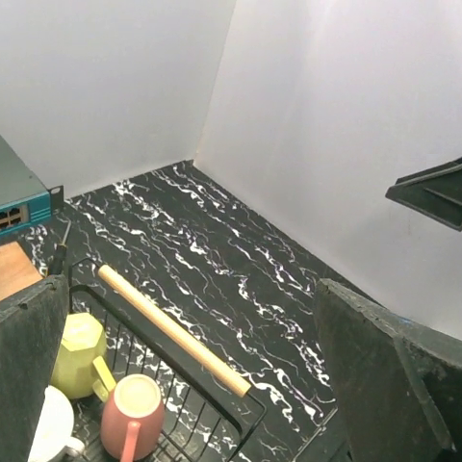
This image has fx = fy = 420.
[INFO] the wooden rod handle sideways correction (inches; count right as positive): 0.1
